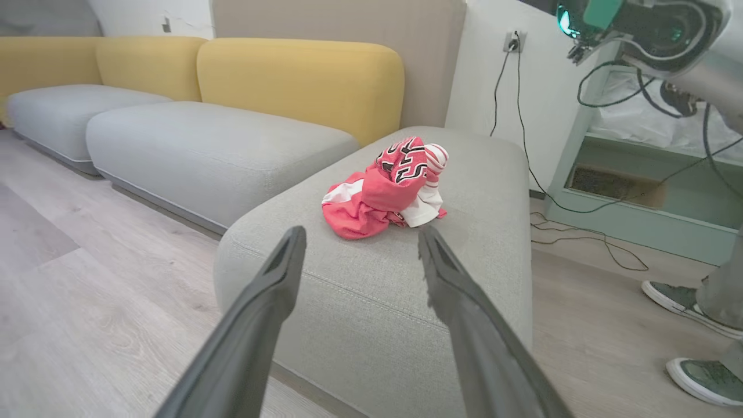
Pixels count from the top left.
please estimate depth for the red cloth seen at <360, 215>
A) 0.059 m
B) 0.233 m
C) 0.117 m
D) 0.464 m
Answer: D
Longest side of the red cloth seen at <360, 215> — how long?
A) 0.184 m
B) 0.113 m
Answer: A
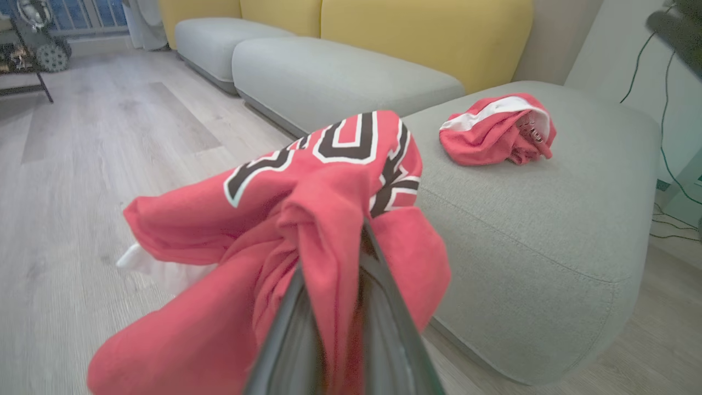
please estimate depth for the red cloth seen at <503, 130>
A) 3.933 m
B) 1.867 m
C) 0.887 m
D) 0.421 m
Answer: D
